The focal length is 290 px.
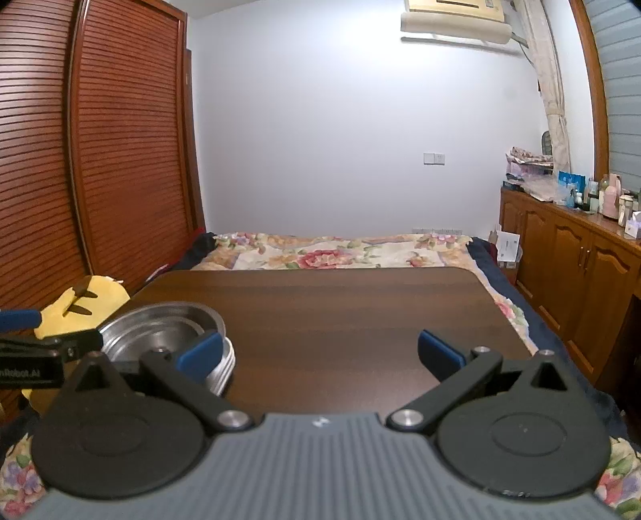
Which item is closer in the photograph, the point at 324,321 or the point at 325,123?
the point at 324,321

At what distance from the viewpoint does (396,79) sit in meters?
1.839

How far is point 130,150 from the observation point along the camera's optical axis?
3.112ft

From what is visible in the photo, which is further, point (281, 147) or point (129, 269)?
point (281, 147)

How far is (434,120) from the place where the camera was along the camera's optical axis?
190.9 centimetres

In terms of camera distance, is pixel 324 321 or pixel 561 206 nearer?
pixel 324 321

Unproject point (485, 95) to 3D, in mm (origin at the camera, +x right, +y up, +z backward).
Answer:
(1246, 1282, -1749)

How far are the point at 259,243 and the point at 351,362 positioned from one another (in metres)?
1.287

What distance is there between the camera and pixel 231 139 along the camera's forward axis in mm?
2172

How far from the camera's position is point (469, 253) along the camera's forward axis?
4.254ft

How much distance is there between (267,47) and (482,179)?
197.1 cm

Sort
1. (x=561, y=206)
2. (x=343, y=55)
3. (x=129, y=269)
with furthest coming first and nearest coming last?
(x=343, y=55)
(x=561, y=206)
(x=129, y=269)

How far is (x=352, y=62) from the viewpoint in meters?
1.832

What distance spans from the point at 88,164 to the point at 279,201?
1641mm

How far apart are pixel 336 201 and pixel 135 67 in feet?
5.543

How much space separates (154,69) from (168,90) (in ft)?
0.502

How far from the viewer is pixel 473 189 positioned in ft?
6.691

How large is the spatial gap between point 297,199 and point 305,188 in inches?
4.26

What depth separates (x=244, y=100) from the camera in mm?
2040

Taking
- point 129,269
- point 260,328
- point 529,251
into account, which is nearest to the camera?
point 260,328

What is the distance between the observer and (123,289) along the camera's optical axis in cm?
77.3

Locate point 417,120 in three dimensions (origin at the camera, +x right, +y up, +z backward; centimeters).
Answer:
(69.9, 104.6, -193.1)

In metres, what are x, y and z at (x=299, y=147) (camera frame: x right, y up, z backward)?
(-0.176, 0.871, -2.129)
